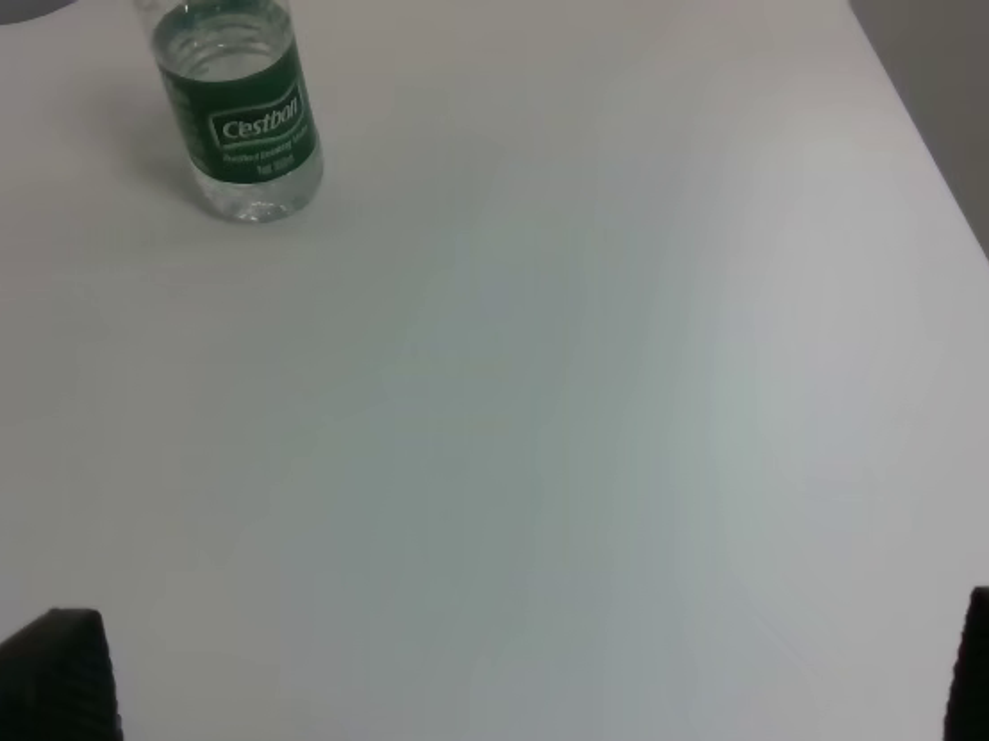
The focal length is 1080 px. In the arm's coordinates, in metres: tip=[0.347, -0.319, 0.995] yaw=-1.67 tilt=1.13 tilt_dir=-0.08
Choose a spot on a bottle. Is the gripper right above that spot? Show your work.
Bottle: at (243, 116)
Spot straight below the gripper: below the image
Error right in the image ≈ -0.105 m
Error up in the image ≈ 0.332 m
Image right, in the arm's axes = (cos(yaw), sin(yaw)) = (cos(-1.67), sin(-1.67)) = (-0.099, -0.995)
Image up, in the arm's axes = (-sin(yaw), cos(yaw)) = (0.995, -0.099)
Move = error right × image right + error up × image up = -0.105 × (-0.099, -0.995) + 0.332 × (0.995, -0.099) = (0.341, 0.072) m
Target = tip + move = (0.347, -0.319) + (0.341, 0.072) = (0.688, -0.247) m
Distance to move = √(0.341² + 0.072²) = 0.349 m
Lined up (within 0.02 m)? 0.349 ≥ 0.02, so no
